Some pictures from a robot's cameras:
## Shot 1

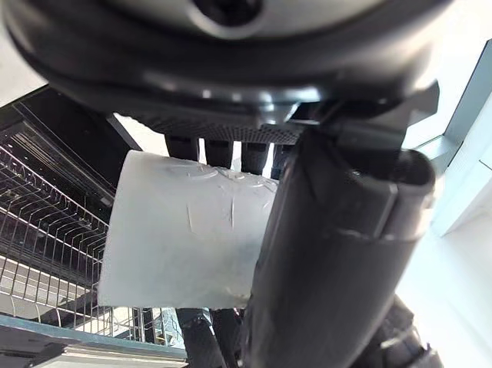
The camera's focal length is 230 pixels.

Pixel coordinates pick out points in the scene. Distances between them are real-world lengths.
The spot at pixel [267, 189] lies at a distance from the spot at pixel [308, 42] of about 70 mm.
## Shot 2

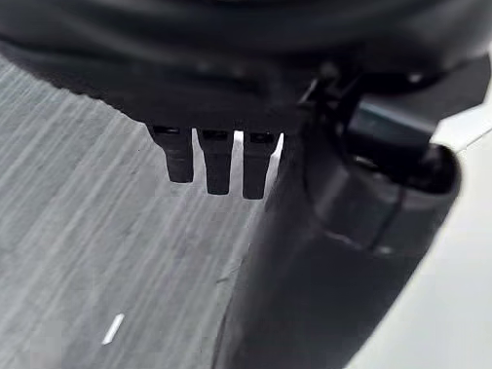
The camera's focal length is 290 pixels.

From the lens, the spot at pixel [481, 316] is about 325 mm away.
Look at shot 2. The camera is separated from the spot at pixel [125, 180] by 774 mm.
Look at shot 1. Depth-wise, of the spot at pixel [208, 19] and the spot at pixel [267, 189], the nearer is the spot at pixel [208, 19].
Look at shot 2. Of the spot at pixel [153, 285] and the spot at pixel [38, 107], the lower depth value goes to the spot at pixel [153, 285].
